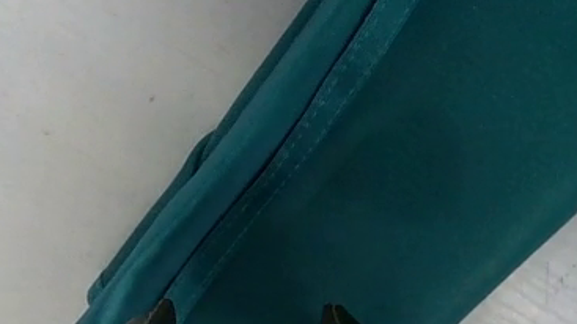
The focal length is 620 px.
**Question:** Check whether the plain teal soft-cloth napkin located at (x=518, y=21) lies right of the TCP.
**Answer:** Yes

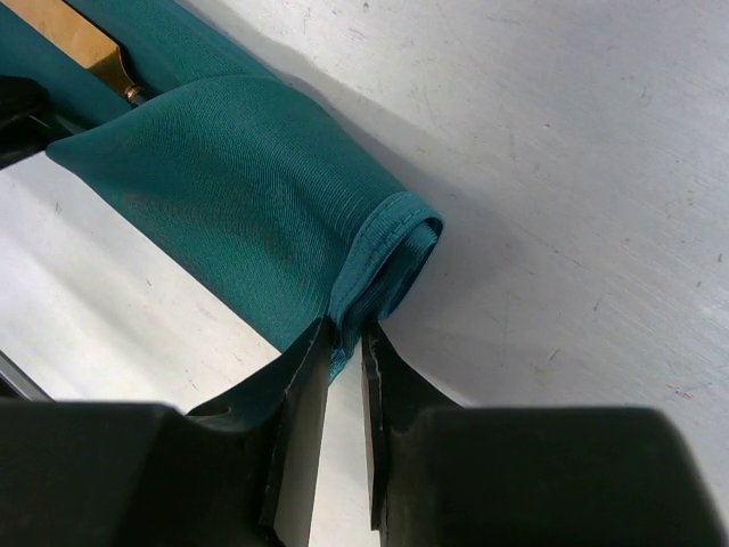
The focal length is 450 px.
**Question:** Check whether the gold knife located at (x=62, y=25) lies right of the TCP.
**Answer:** No

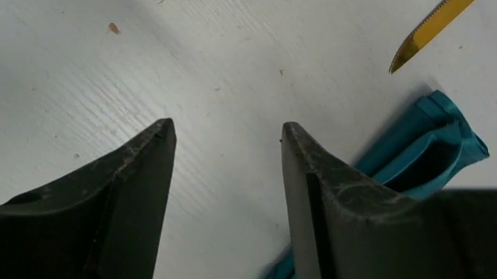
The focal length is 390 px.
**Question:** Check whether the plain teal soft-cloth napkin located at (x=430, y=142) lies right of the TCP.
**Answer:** Yes

